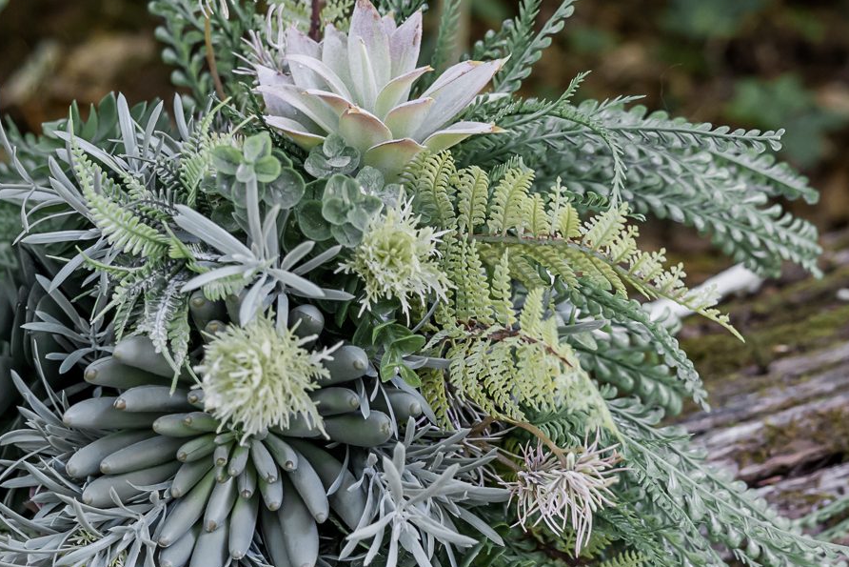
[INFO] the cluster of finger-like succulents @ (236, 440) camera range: 56.2 centimetres.
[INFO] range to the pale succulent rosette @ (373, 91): 57.3 centimetres.
